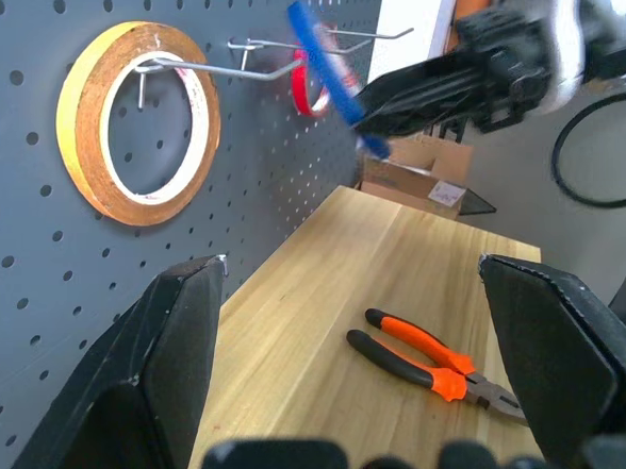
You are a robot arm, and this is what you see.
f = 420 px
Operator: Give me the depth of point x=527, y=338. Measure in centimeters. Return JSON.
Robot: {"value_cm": 8.4}
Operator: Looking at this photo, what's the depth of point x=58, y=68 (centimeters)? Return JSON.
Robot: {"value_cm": 17.2}
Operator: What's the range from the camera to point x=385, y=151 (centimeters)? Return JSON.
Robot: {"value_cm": 25.2}
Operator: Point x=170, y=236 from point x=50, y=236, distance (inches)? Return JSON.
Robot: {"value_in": 3.6}
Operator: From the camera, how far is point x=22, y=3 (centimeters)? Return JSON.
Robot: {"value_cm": 15.3}
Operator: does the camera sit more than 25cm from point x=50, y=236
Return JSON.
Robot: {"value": false}
